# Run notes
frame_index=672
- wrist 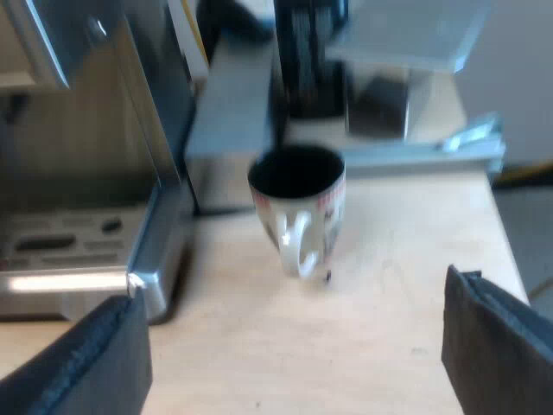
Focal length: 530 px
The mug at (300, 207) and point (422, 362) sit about 152 millimetres from each other.
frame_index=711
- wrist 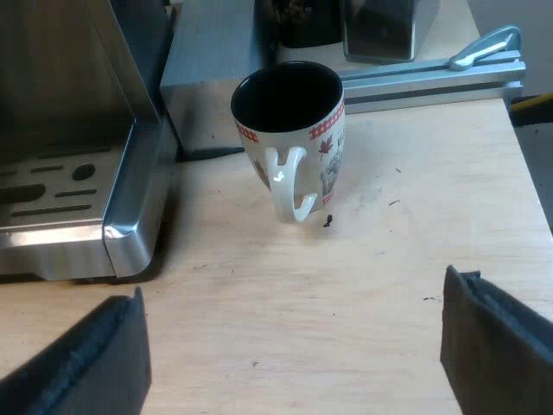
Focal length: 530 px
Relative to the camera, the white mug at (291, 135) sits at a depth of 362 millimetres.
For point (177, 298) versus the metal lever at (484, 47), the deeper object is the metal lever at (484, 47).
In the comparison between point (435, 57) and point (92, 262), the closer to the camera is point (92, 262).
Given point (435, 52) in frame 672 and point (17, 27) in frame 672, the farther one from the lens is point (435, 52) in frame 672.
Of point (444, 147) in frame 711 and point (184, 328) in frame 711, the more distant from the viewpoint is point (444, 147) in frame 711.
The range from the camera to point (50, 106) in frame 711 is 457 millimetres.
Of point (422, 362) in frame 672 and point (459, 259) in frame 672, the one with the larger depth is point (459, 259) in frame 672.
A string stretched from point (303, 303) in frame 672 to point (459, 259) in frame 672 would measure 147 millimetres.
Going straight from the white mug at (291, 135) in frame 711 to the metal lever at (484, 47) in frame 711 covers 240 millimetres.
